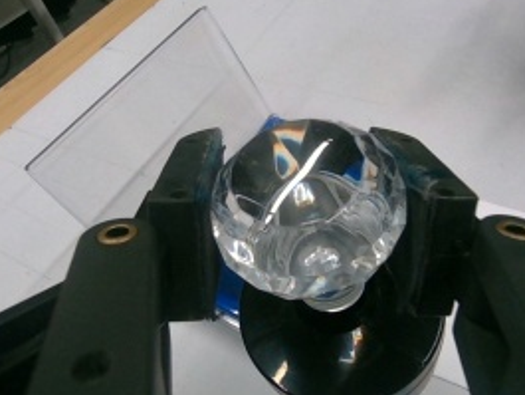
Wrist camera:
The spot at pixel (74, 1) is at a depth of 1.944 m.
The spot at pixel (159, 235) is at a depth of 0.080 m.
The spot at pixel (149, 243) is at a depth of 0.075 m.
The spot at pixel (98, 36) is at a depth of 0.471 m.
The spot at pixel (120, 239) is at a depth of 0.077 m.
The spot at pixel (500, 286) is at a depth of 0.066 m.
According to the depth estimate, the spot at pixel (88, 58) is 0.431 m from the camera.
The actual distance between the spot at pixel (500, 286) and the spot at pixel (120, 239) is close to 0.063 m.
